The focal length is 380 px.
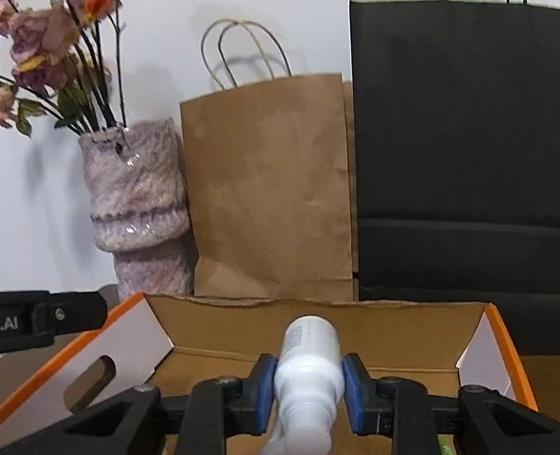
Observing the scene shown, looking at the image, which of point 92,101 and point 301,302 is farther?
point 92,101

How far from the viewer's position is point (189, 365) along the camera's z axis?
35.7 cm

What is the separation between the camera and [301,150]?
0.394m

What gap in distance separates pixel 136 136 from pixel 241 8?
20.8 cm

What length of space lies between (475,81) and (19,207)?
856 millimetres

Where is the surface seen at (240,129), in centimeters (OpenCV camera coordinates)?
(-4.4, -11.0, 41.8)

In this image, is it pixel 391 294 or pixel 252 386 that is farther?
pixel 391 294

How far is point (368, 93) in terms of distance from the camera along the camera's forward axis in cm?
31.1

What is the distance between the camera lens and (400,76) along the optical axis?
0.976 ft

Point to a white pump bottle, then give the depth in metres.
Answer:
(311, 375), 0.111 metres

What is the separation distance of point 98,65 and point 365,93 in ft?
0.925

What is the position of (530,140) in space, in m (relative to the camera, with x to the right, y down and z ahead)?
(0.207, -0.080, 0.266)

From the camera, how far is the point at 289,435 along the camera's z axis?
88 mm

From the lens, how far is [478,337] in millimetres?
271

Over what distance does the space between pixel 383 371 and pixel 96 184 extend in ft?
1.236

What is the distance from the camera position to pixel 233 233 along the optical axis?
44.8 centimetres

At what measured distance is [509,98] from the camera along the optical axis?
0.266 meters

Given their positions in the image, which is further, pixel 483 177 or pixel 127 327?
pixel 127 327
